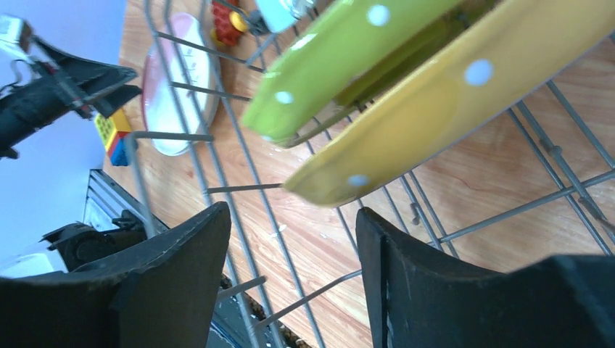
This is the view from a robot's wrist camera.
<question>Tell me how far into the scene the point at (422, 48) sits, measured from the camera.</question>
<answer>155 millimetres.</answer>
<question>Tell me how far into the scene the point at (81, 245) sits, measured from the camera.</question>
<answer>494 millimetres.</answer>
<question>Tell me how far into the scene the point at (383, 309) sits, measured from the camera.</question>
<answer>97 millimetres.</answer>
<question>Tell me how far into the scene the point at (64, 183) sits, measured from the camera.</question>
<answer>751 millimetres.</answer>
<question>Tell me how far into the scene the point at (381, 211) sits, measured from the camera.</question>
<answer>326 millimetres.</answer>
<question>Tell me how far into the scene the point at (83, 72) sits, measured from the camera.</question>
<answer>432 millimetres.</answer>
